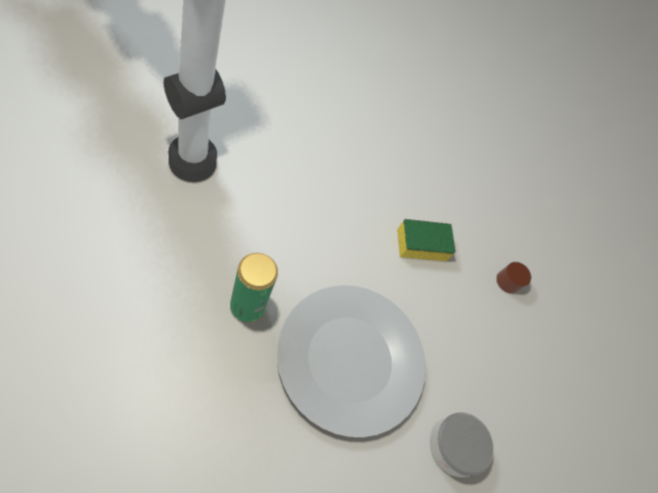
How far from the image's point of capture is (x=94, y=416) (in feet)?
2.203

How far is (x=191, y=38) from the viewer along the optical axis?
2.021 ft

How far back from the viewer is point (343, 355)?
788mm

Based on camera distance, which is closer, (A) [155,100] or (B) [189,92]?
(B) [189,92]

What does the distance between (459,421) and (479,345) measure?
5.81 inches

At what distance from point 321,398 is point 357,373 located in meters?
0.070

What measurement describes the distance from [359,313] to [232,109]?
0.442 metres

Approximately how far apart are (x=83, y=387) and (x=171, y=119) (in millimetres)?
471

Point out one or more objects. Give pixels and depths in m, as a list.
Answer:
- can (461, 445): 0.738 m
- sponge (426, 240): 0.881 m
- plate (351, 361): 0.787 m

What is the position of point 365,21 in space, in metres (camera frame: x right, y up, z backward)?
(0.081, 0.497, -1.158)

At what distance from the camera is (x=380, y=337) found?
0.816 m

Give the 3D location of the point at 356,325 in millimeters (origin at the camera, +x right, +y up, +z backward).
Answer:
(43, -123, -816)

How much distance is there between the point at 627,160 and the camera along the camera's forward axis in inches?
45.39

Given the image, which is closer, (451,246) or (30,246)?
(30,246)

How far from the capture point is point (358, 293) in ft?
2.718

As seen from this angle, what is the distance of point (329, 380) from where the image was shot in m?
0.765

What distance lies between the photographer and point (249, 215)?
2.830 ft

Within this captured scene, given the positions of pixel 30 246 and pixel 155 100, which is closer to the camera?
pixel 30 246
